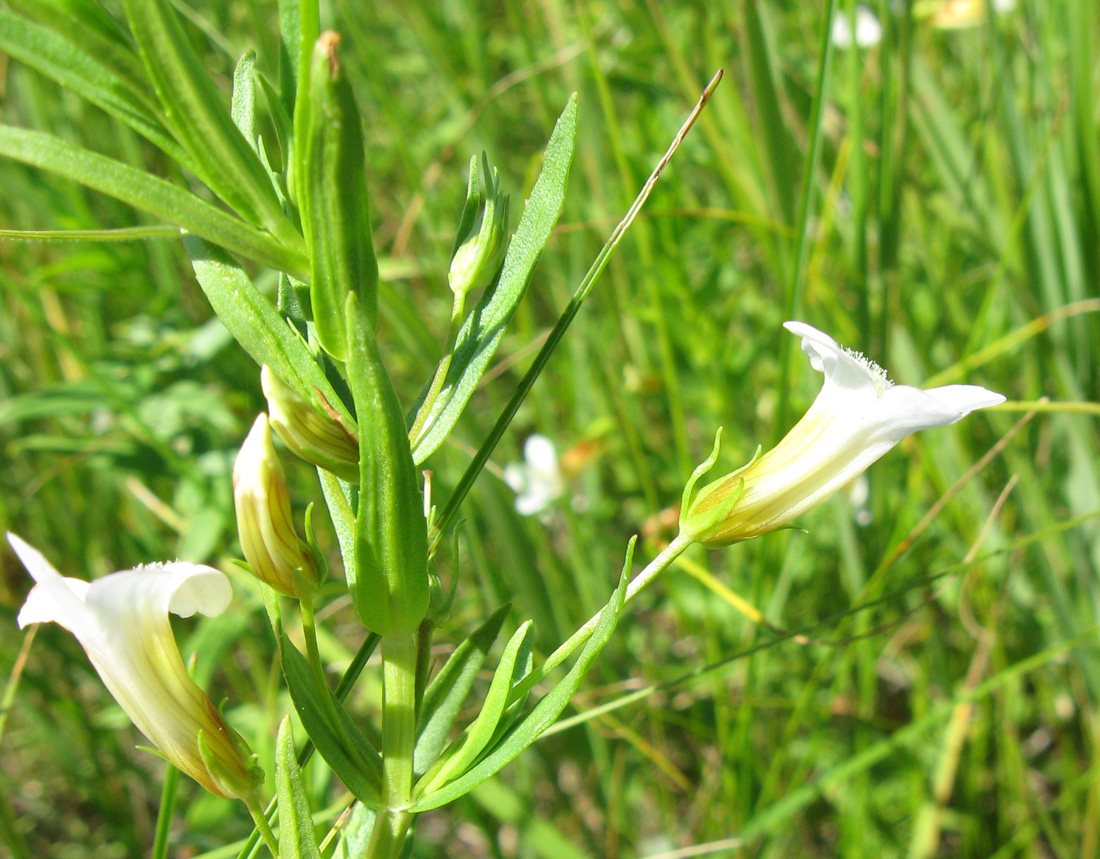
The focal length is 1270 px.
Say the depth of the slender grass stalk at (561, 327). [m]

About 0.084 m.

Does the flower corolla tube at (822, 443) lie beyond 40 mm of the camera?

yes

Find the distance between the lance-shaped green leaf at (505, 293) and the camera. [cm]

I'd estimate 8.5 cm.

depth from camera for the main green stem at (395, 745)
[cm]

The camera is 8.2 cm from the main green stem at (395, 745).

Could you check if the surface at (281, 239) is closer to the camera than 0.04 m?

no

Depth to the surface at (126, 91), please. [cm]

Somewhere near 7.5 cm.

